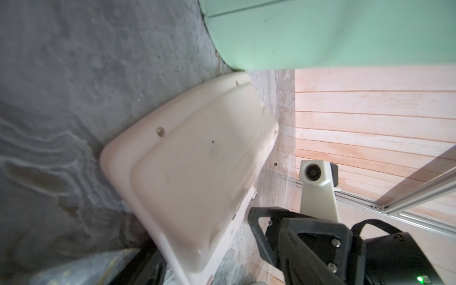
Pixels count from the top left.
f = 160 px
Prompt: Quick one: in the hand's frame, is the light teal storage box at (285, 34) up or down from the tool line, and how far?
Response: up: 3.9 inches

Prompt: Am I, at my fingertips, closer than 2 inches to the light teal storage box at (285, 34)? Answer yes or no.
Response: no

